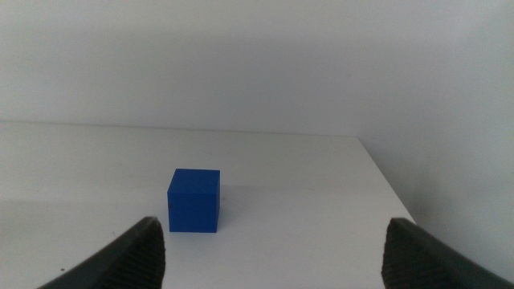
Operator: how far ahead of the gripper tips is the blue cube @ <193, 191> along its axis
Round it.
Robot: 23 cm.
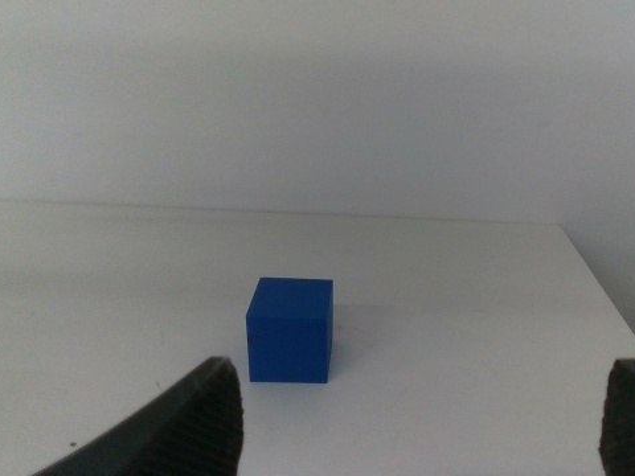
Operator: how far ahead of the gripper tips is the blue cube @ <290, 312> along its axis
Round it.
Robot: 24 cm.
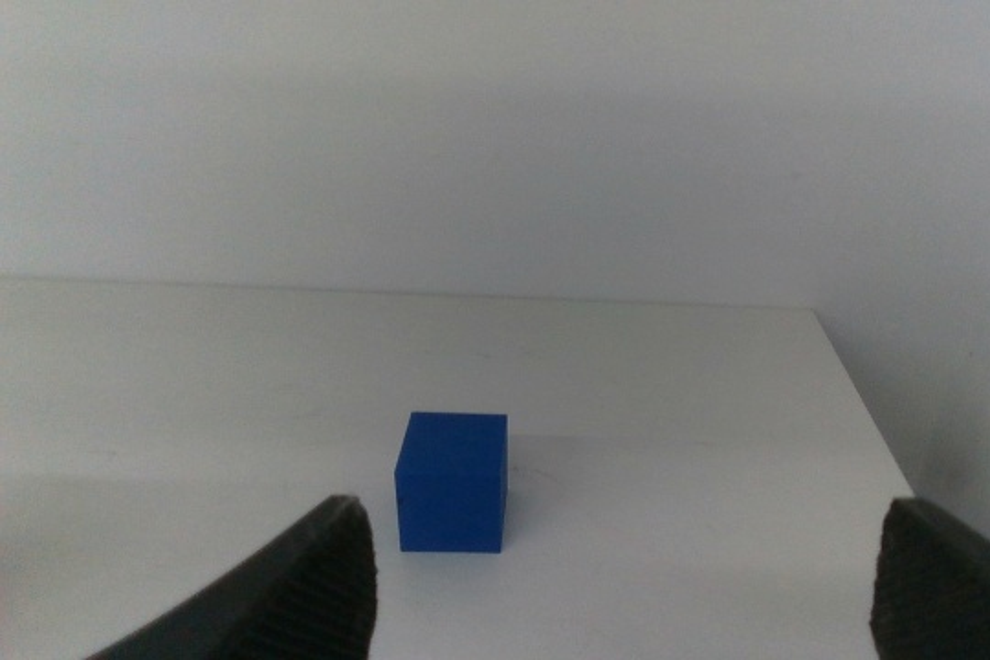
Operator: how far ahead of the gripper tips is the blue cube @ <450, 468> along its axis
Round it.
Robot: 25 cm.
